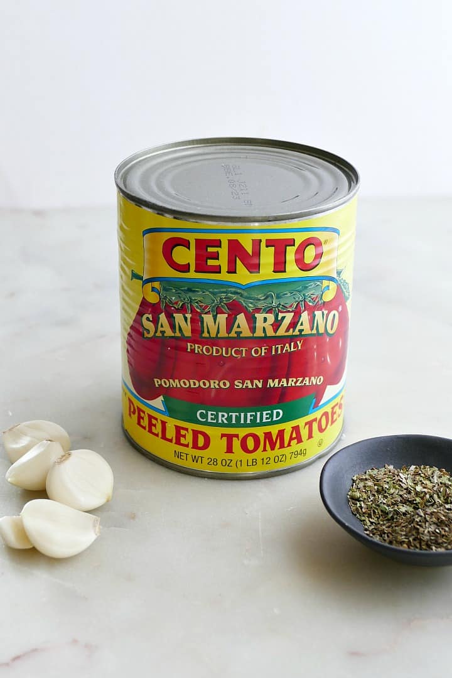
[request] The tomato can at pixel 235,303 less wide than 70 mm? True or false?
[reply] false
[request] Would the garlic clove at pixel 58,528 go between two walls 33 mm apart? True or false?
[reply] true
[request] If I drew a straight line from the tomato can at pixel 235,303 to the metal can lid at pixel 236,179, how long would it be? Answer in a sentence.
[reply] The distance is about 64 mm.
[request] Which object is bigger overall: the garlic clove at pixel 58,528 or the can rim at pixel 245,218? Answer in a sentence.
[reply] my pick is the can rim
